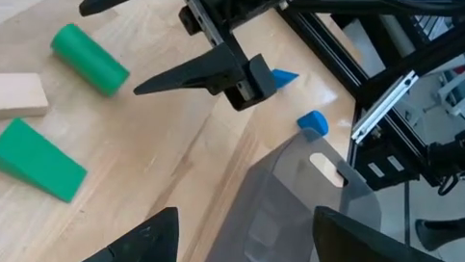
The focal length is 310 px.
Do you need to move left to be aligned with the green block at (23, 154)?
Yes.
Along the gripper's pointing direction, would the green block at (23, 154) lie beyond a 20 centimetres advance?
No.
